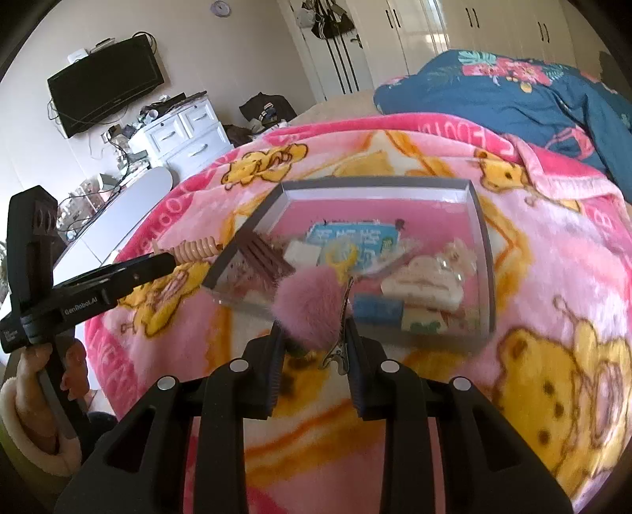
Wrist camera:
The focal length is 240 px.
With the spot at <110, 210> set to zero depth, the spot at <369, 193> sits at -49.3cm.
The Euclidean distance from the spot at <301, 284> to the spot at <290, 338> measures 2.6cm.
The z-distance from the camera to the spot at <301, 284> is 11.5cm.
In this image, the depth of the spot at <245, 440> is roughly 15.9cm.
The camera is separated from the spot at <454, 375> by 15.8cm.
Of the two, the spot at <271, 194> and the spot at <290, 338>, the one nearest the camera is the spot at <290, 338>.
